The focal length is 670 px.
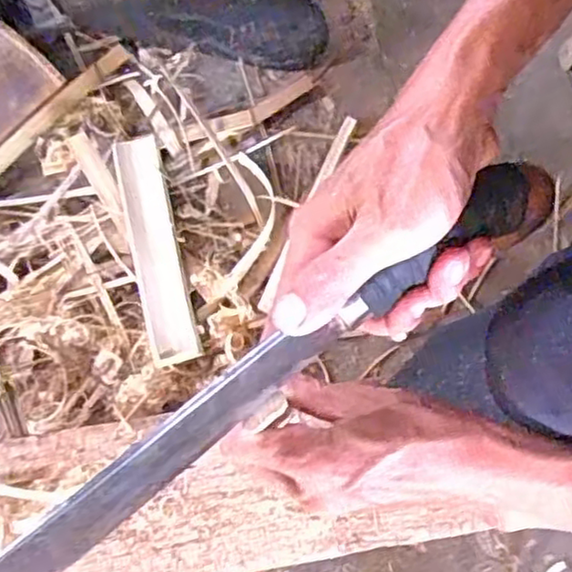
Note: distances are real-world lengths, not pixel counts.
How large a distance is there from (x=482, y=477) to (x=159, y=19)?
1.496ft

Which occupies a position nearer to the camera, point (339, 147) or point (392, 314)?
point (392, 314)

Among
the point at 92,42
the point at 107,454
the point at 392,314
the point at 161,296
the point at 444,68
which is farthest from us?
the point at 92,42

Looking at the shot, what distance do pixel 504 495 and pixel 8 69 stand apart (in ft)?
1.601

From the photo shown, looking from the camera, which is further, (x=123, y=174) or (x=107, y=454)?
(x=123, y=174)

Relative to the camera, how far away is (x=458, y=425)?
31.7cm

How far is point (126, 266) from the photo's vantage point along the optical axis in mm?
559

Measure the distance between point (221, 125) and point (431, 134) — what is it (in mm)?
347

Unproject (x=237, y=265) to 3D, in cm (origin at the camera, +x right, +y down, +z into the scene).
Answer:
(-4.0, -1.7, 55.4)

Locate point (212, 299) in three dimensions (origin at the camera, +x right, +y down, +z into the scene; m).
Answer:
(-0.058, 0.010, 0.538)

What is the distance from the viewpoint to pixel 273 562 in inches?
18.65

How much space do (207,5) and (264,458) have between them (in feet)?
1.283

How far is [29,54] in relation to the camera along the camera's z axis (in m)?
0.559

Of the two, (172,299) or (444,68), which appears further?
(172,299)

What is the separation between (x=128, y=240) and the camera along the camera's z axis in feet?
1.847

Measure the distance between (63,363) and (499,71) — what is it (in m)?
0.403

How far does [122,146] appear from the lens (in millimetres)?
565

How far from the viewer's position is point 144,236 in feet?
1.844

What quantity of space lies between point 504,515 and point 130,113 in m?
0.456

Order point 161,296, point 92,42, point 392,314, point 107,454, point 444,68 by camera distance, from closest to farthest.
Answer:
point 444,68
point 392,314
point 107,454
point 161,296
point 92,42

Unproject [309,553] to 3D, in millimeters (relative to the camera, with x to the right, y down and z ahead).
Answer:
(17, 188, 473)

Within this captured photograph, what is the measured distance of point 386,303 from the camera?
0.972 feet

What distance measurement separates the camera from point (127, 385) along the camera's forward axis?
51.8 cm
